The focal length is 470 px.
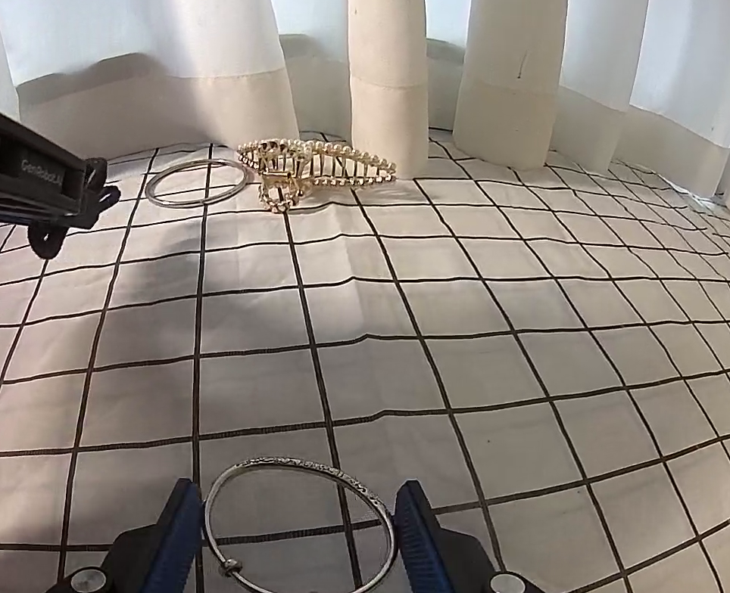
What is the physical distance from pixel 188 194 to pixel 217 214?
0.04 m

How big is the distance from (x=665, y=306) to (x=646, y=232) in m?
0.10

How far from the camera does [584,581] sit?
0.397 ft

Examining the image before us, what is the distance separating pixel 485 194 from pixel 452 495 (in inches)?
9.13

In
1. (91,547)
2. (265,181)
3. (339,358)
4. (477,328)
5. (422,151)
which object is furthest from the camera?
(422,151)

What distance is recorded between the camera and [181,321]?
193 mm

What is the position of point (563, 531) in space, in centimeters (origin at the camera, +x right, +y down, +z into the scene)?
(7.2, 7.6, 13.5)

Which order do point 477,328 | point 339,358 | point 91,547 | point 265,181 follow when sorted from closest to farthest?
point 91,547, point 339,358, point 477,328, point 265,181

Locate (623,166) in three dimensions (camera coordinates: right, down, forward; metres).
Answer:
(0.287, -0.156, 0.446)

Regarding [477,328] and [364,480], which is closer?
[364,480]

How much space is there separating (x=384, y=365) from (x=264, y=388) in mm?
48

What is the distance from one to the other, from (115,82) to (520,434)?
0.38 metres

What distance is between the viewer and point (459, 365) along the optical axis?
0.621ft

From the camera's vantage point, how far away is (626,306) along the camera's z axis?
0.24 metres

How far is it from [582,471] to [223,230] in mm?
215

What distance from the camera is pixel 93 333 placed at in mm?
184

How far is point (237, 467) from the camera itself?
142 millimetres

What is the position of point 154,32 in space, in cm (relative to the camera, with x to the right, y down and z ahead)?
(-14.8, -21.3, 29.1)

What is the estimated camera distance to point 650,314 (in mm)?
240

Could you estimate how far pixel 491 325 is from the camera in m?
0.21

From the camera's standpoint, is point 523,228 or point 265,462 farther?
point 523,228

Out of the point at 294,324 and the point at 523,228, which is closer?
the point at 294,324

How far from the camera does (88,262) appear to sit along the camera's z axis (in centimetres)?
22.3
